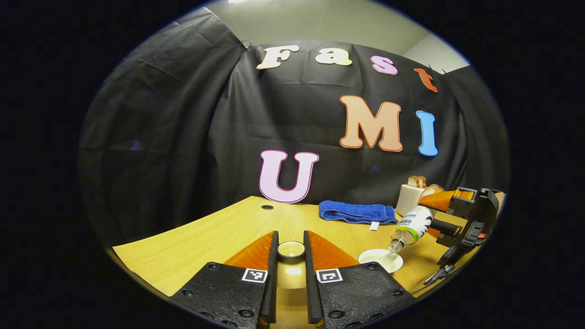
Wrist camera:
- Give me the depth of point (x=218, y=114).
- I'd estimate 76.7 centimeters.
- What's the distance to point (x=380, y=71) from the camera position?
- Depth: 63.5 centimeters.
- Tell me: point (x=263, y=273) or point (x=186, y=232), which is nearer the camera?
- Should be point (x=263, y=273).
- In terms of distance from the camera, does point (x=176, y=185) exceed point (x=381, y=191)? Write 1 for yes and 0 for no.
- 0
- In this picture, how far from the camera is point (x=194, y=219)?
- That's 63.5 centimeters.
